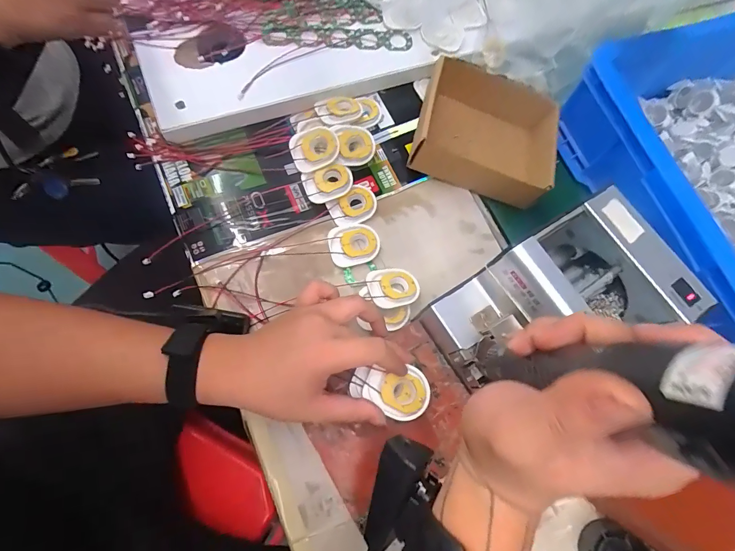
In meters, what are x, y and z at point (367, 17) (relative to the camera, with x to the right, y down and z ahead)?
(0.000, -0.345, 0.493)

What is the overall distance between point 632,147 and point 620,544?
1.293 feet

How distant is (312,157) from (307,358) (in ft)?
0.833

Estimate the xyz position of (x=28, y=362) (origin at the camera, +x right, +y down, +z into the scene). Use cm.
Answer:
(-24.0, 6.1, 26.1)

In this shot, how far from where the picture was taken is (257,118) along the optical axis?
452 millimetres

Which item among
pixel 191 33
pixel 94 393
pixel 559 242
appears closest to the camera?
pixel 94 393

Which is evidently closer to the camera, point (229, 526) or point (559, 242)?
point (559, 242)

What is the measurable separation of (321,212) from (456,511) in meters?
0.328

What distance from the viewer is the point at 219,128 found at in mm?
447

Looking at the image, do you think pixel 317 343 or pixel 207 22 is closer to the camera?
pixel 317 343

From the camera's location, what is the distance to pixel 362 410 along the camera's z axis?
311mm

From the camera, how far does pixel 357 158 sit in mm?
441

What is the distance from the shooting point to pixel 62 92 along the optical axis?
0.560m

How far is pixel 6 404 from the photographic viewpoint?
0.867 ft

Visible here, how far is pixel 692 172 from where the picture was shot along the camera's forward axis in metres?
0.441

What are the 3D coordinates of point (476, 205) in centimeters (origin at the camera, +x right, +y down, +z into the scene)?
(13.3, -8.6, 45.1)

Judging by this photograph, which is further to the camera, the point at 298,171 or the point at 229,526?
the point at 229,526

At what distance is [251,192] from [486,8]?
1.371 ft

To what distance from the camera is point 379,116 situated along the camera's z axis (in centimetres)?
47.7

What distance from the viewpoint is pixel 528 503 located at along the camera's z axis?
186 millimetres

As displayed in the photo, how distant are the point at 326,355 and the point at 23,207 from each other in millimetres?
598

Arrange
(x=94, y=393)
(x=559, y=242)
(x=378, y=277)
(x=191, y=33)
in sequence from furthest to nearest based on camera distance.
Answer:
(x=191, y=33) → (x=378, y=277) → (x=559, y=242) → (x=94, y=393)

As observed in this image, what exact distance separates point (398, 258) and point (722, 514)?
1.106 feet
